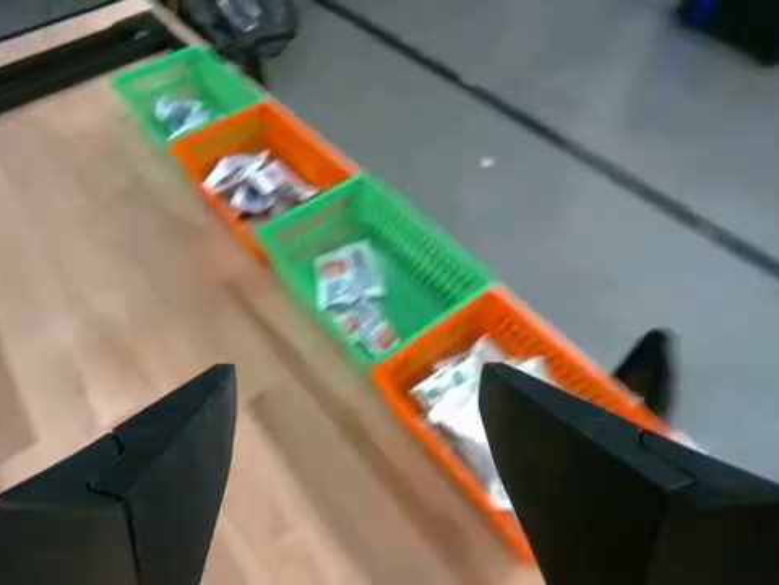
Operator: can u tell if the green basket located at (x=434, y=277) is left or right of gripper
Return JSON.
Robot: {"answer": "right"}
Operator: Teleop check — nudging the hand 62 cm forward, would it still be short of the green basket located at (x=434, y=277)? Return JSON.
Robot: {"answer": false}
